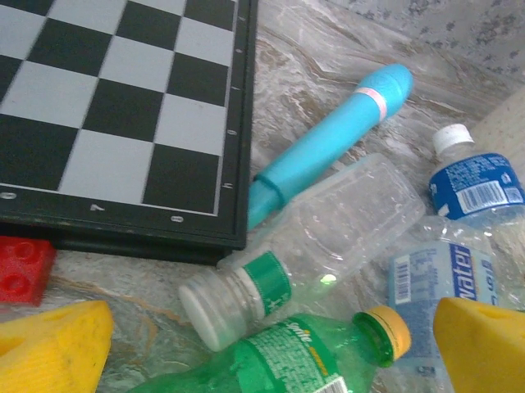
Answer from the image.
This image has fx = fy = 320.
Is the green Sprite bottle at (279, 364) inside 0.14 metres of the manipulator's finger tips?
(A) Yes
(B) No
A
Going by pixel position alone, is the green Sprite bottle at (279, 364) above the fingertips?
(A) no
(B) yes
A
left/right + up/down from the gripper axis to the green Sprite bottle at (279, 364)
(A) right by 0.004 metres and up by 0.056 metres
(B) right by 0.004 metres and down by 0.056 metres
B
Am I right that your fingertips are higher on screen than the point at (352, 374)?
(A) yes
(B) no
A
